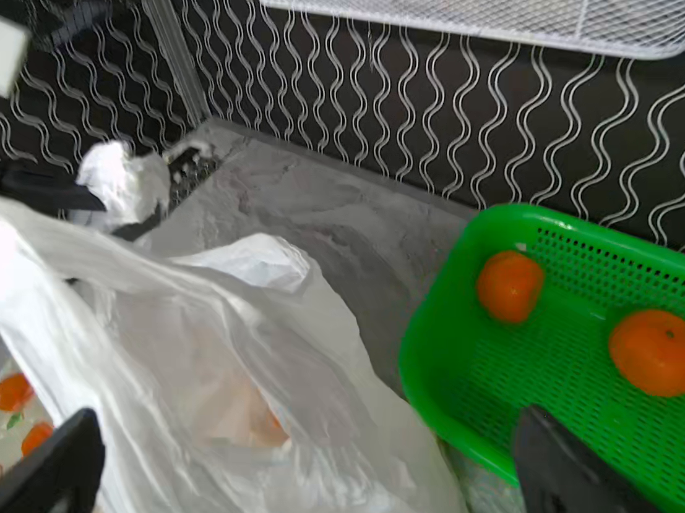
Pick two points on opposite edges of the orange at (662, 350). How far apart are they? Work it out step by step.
Physical size ~ 7.4 cm
Opposite edges: (638, 387), (683, 320)
Size in pixels = sqrt((683 - 638)**2 + (387 - 320)**2) = 81 px
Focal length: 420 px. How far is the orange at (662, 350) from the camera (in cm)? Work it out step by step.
Depth = focal length * physical size / size in pixels = 420 * 7.4 / 81 = 38.4 cm
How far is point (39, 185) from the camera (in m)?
0.208
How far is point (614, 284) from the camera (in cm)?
45.2
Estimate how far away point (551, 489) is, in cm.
8.3
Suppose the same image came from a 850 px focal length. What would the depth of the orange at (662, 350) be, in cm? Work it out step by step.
Depth = focal length * physical size / size in pixels = 850 * 7.4 / 81 = 77.7 cm
